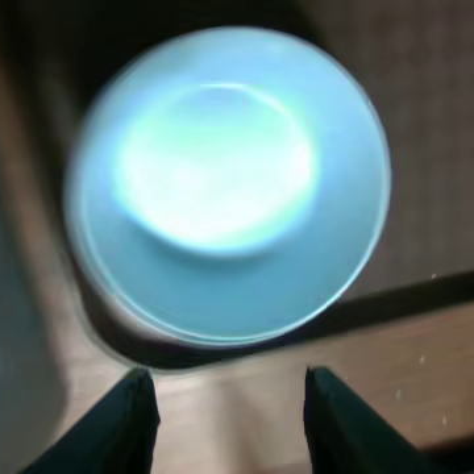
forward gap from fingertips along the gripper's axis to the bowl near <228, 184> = 4.9 inches
